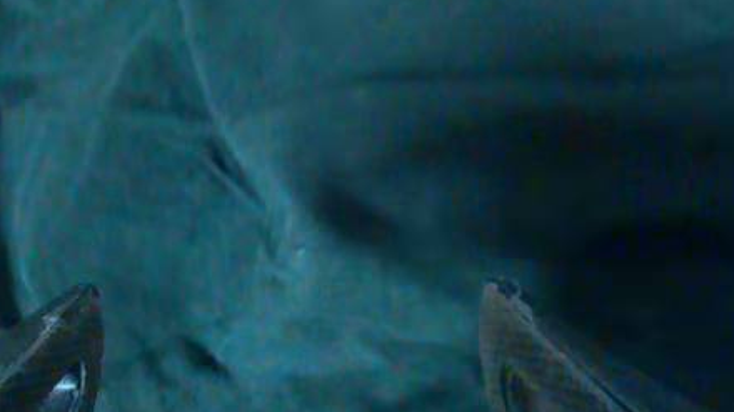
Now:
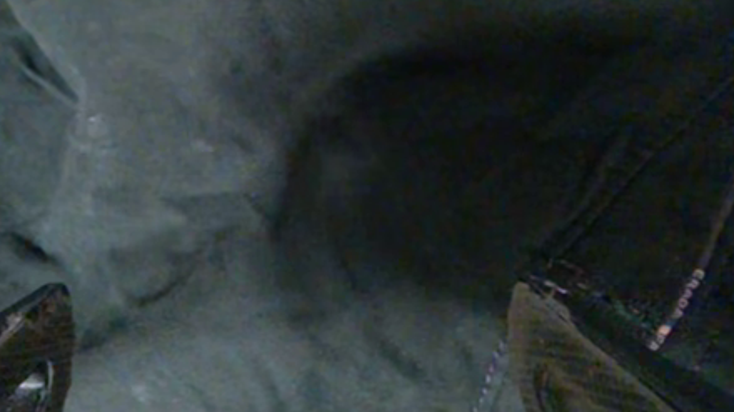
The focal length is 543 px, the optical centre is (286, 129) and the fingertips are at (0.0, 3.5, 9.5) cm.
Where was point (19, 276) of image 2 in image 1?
[190, 385]
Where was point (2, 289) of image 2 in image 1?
[173, 397]
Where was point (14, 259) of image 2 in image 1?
[186, 366]
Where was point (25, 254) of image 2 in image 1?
[199, 363]
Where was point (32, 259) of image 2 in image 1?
[205, 369]
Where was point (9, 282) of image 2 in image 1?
[180, 391]
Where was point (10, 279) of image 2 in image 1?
[182, 388]
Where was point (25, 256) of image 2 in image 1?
[199, 364]
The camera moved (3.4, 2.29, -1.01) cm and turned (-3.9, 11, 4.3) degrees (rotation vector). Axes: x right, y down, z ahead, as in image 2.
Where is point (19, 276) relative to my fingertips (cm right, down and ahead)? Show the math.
Match in image 1: (190, 385)
Lens distortion: small
Corrected for the turn = (190, 385) rotated by (3.9, -11, -4.3) degrees = (101, 363)
Disparity in y = 363 - 276 = 87 px
Pixels from centre = 363 - 129 = 234 px
Depth = (focal length × move down - pixels from centre × move ahead) / disparity = (543 × 2.29 - 234 × (-1.01)) / 87 = (1243.47 - (-236.34)) / 87 = 1479.81 / 87 = 17.0 cm
Right of the camera = (x - centre x) × depth / focal length = (19 - 286) × 17.0 / 543 = -8.4 cm
Down from the camera = (y - centre y) × depth / focal length = (276 - 129) × 17.0 / 543 = 4.6 cm
From the fingertips = (right, down, depth) - fingertips = (-8.4, 4.6, 17.0) - (0.0, 3.5, 9.5) = (-8.4, 1.1, 7.5) cm
Between the fingers? no
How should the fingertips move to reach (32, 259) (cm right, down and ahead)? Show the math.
Match in image 1: (205, 369)
Lens distortion: small
Corrected for the turn = (205, 369) rotated by (3.9, -11, -4.3) degrees = (116, 345)
Disparity in y = 345 - 259 = 86 px
Pixels from centre = 345 - 129 = 216 px
Depth = (focal length × move down - pixels from centre × move ahead) / disparity = (543 × 2.29 - 216 × (-1.01)) / 86 = (1243.47 - (-218.16)) / 86 = 1461.63 / 86 = 17.0 cm
Right of the camera = (x - centre x) × depth / focal length = (32 - 286) × 17.0 / 543 = -8.0 cm
Down from the camera = (y - centre y) × depth / focal length = (259 - 129) × 17.0 / 543 = 4.1 cm
From the fingertips = (right, down, depth) - fingertips = (-8.0, 4.1, 17.0) - (0.0, 3.5, 9.5) = (-8.0, 0.6, 7.5) cm
Between the fingers? no
